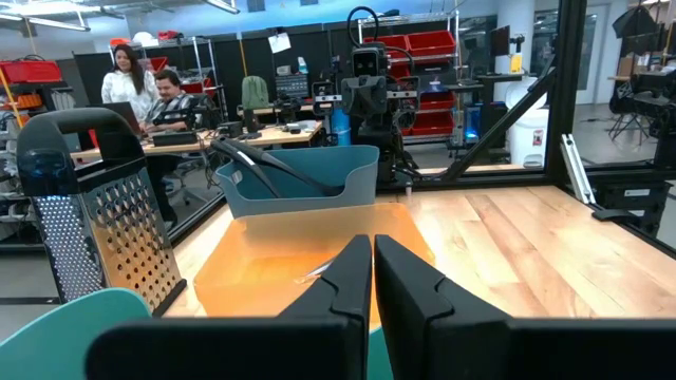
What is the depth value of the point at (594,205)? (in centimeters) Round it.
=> 61 centimeters.
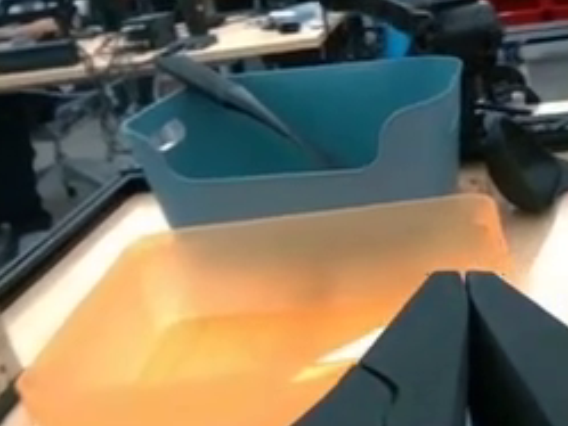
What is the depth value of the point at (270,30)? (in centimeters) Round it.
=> 231 centimeters.
